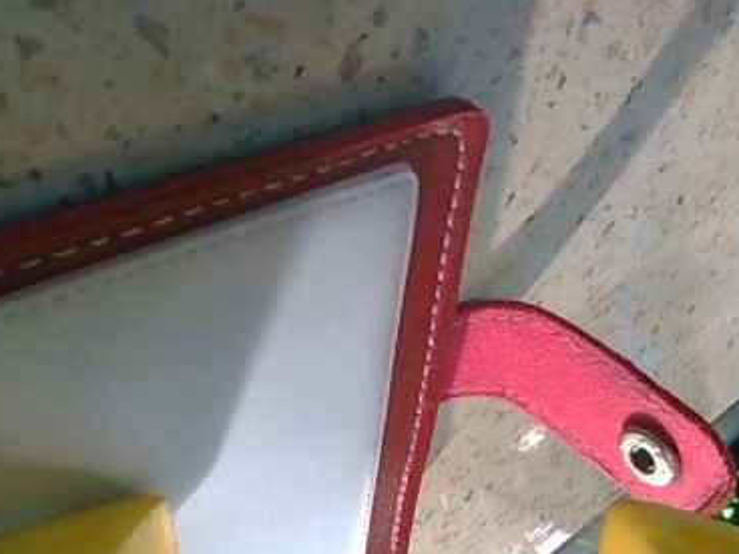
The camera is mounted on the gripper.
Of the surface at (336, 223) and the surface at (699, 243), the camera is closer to the surface at (336, 223).
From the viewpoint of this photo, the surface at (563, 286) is 15 cm away.
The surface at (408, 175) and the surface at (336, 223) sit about 1 cm from each other.
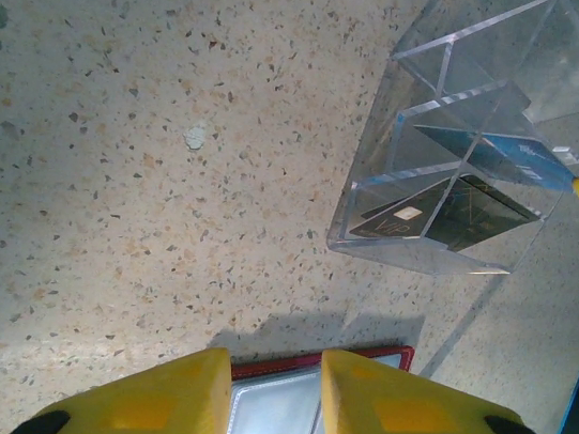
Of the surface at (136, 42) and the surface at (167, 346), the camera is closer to the surface at (136, 42).
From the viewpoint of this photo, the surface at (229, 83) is 15 cm away.
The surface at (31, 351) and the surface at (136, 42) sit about 10 cm from each other.
